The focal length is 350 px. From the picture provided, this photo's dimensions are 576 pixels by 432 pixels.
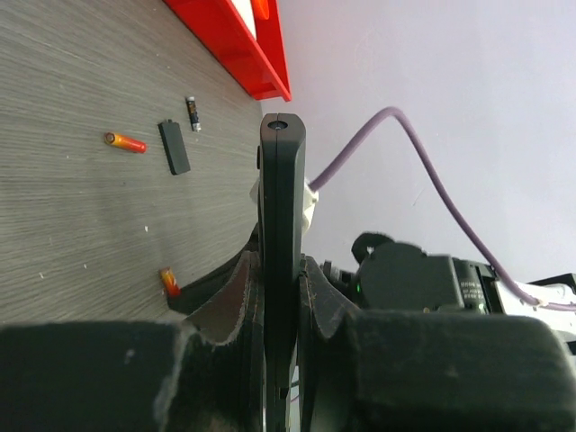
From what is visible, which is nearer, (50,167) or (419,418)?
(419,418)

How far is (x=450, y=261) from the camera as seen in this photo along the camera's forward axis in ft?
0.764

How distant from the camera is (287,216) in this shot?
102 millimetres

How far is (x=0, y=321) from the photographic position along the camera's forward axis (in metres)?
0.186

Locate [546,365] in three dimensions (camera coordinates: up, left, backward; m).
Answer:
(-0.014, -0.024, -0.032)

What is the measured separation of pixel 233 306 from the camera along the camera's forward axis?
8.8 centimetres

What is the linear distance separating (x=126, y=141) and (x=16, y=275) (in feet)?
0.460

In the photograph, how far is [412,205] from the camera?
80.5 cm

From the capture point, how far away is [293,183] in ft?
0.317

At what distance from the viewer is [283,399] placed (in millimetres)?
144

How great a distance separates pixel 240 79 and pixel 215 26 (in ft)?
0.560

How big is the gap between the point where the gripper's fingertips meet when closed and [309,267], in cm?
3.0

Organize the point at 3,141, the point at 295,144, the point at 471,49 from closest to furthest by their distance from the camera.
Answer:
the point at 295,144 < the point at 3,141 < the point at 471,49

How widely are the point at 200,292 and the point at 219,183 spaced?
0.219 metres

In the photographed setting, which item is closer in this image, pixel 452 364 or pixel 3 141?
pixel 452 364

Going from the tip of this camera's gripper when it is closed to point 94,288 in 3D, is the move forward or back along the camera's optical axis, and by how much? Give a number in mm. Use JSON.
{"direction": "forward", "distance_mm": 102}

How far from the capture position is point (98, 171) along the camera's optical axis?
0.274 meters

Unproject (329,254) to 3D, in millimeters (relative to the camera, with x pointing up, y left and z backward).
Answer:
(-87, -98, -847)

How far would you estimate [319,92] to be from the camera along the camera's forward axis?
82.1 centimetres

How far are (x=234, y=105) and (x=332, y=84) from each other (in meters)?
0.298

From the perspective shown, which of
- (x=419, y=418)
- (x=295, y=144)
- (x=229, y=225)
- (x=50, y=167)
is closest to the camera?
(x=419, y=418)

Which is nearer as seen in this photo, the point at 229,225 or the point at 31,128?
the point at 31,128

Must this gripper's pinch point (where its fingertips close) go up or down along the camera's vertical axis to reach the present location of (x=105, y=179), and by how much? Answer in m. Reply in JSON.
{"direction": "up", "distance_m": 0.049}

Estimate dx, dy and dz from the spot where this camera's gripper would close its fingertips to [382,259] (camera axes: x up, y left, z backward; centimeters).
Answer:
(-0.9, -6.4, -8.1)

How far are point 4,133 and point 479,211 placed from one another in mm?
827

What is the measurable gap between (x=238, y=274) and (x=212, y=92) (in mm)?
475

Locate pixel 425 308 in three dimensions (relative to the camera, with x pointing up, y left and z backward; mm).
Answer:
(-55, -84, -216)
